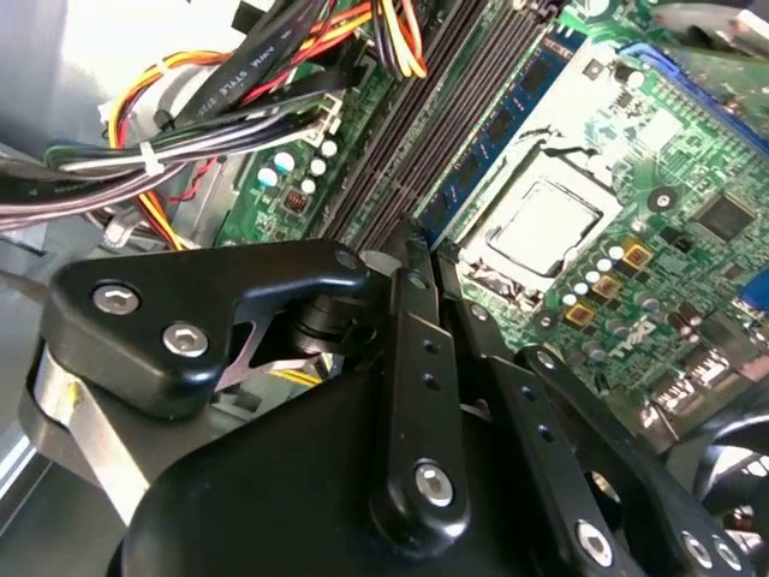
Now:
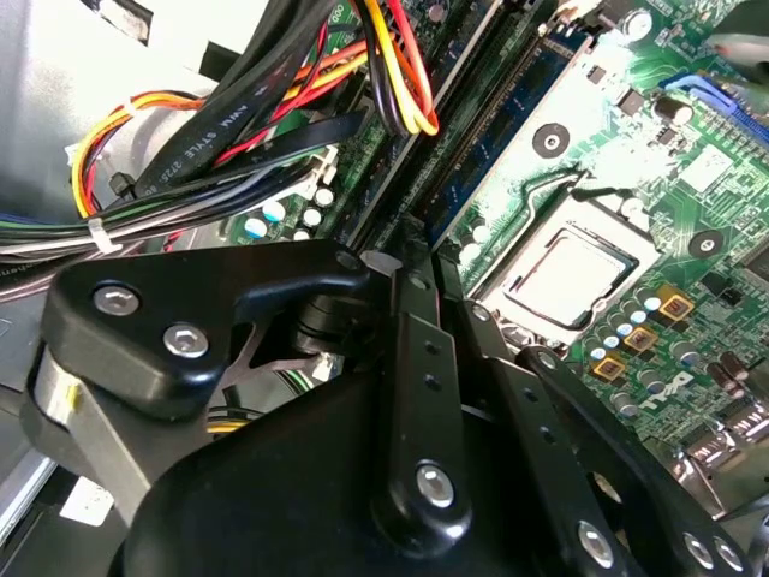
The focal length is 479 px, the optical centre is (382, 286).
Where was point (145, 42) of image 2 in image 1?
[189, 1]
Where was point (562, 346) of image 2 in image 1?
[538, 294]
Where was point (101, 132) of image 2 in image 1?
[134, 89]
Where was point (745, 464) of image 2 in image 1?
[703, 407]
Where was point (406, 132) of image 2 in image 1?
[401, 75]
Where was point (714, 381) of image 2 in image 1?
[674, 329]
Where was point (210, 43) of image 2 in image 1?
[242, 3]
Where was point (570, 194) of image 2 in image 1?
[542, 150]
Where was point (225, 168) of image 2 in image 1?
[251, 105]
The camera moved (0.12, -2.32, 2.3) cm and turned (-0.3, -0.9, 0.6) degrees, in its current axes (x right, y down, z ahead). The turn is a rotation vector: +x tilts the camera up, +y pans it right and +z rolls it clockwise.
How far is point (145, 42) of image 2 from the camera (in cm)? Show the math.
Match in image 1: (189, 1)
Lens distortion: small
With the camera's turn undone = (189, 1) rotated by (0.3, 0.9, -0.6) degrees = (194, 1)
Shift in x = 194 − 145 = 49 px
Pixels from centre = 194 − 382 = -188 px
Depth = (focal length × move right − pixels from centre × move ahead) / shift = (479 × 0.12 − (-188) × 2.3) / 49 = (57.48 − (-432.4)) / 49 = 489.88 / 49 = 10.0 cm
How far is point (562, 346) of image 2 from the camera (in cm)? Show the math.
Match in image 1: (538, 294)
Lens distortion: small
With the camera's turn undone = (538, 294) rotated by (0.3, 0.9, -0.6) degrees = (546, 290)
Shift in y = 290 − 346 = -56 px
Pixels from centre = 290 − 286 = 4 px
Depth = (focal length × move down − pixels from centre × move ahead) / shift = (479 × (-2.32) − 4 × 2.3) / (-56) = (-1111.28 − 9.2) / (-56) = -1120.48 / (-56) = 20.0 cm
